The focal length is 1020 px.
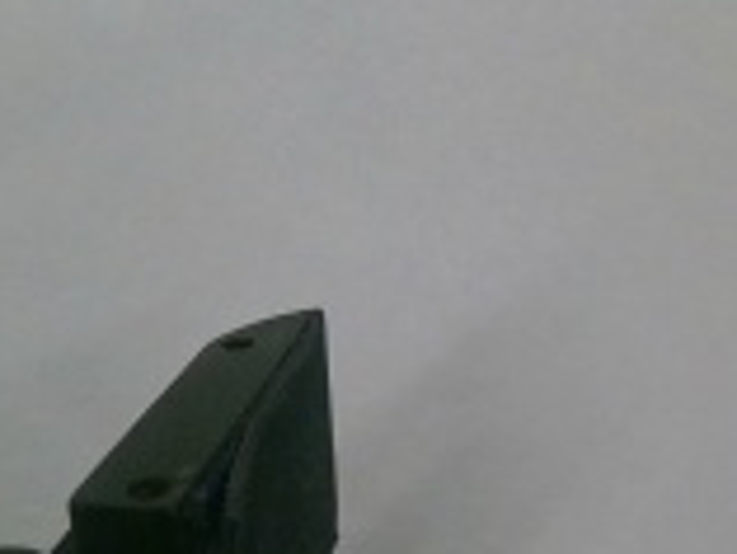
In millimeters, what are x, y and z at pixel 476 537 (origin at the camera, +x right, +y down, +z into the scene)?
(16, 38, 146)

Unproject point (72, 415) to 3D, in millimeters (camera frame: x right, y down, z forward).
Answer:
(-40, 19, 146)

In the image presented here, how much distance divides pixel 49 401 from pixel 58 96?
0.174ft

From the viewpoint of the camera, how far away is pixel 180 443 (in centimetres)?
7.7

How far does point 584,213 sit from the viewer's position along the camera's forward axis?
0.598ft

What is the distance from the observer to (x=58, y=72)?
0.578 ft

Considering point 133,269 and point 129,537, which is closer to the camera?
point 129,537

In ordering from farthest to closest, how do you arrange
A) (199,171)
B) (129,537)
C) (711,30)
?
(711,30), (199,171), (129,537)

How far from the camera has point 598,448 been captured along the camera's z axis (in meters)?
0.158

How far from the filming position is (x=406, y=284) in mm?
167

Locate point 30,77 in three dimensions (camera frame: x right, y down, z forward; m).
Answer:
(-0.052, -0.031, 0.175)

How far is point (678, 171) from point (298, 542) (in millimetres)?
128

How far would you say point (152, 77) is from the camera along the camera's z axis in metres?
0.179

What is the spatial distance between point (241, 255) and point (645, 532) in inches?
3.01

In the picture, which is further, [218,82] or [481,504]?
[218,82]

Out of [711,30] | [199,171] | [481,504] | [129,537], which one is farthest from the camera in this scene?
[711,30]

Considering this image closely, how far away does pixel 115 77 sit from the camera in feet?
0.584

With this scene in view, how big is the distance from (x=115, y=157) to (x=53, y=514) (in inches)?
2.31

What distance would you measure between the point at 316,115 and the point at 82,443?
0.070 metres

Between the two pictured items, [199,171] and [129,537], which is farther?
[199,171]

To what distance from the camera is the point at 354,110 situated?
0.605 ft

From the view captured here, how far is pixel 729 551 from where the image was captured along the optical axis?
5.99 inches
